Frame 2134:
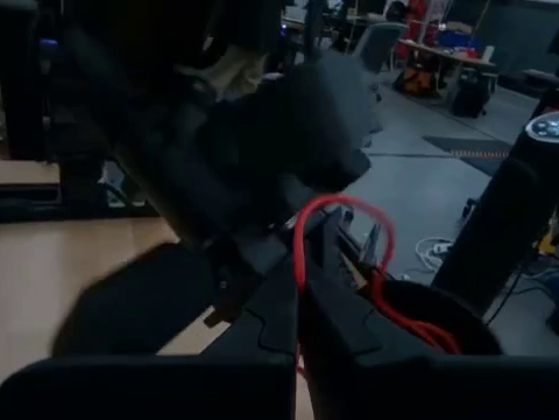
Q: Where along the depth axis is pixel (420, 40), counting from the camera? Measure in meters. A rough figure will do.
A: 5.2
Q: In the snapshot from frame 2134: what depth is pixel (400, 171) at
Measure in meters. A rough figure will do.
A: 3.3
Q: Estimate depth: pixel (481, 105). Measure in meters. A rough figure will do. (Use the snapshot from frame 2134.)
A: 5.2
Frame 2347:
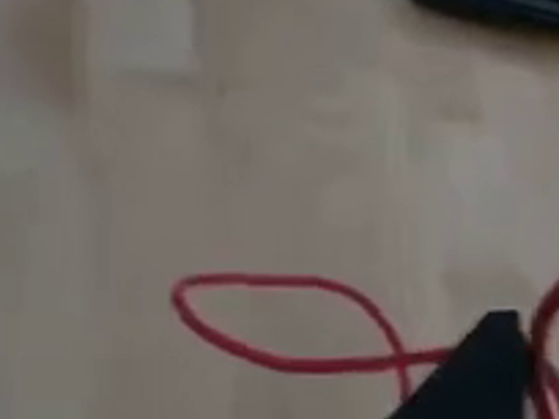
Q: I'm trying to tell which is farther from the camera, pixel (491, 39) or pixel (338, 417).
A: pixel (491, 39)
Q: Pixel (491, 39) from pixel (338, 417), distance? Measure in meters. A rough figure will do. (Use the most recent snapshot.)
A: 0.2
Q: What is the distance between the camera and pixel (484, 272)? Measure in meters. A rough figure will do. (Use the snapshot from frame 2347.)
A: 0.4
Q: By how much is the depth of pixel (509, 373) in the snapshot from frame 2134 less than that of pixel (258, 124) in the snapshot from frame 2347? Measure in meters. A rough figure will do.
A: 0.3
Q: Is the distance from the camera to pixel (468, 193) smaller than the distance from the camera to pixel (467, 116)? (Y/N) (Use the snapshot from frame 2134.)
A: Y.
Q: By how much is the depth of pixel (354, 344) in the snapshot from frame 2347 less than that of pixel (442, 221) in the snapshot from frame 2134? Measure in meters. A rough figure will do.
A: 2.3
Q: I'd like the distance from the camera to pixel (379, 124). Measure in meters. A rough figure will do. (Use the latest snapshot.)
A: 0.4
